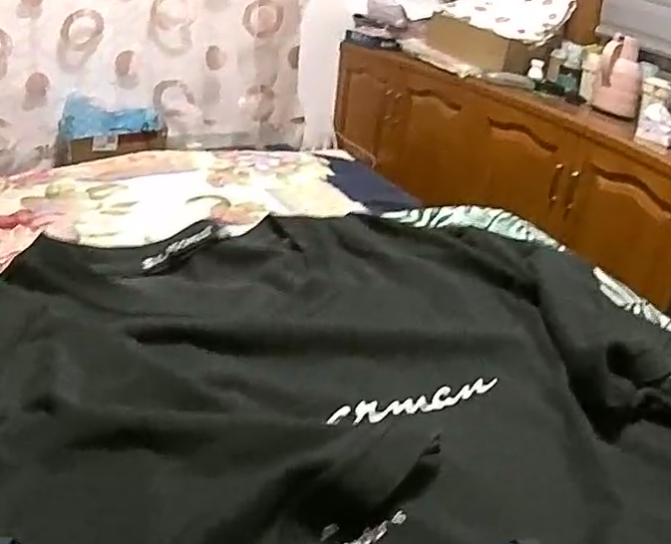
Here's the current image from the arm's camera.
Is the gap between the camera and the point at [182, 502] smaller than 10 cm?
[A] Yes
[B] No
B
What's the as-the-crow-flies distance from the point at [281, 301] to the point at [274, 281]?
[A] 2 cm
[B] 1 cm
A
Please tell me whether the point at [281, 301] or the point at [97, 44] is farther from the camera.
[A] the point at [281, 301]
[B] the point at [97, 44]
B
For my depth test, please say which of the point at [274, 281] and the point at [228, 159] is the farther object.
[A] the point at [274, 281]
[B] the point at [228, 159]
B
Need depth of the point at [323, 33] from the camera.
[A] 337 cm
[B] 780 cm
[C] 222 cm
[D] 513 cm
C
What's the as-the-crow-flies distance from the point at [97, 44] to the point at [323, 33]?
[A] 168 cm
[B] 83 cm
B
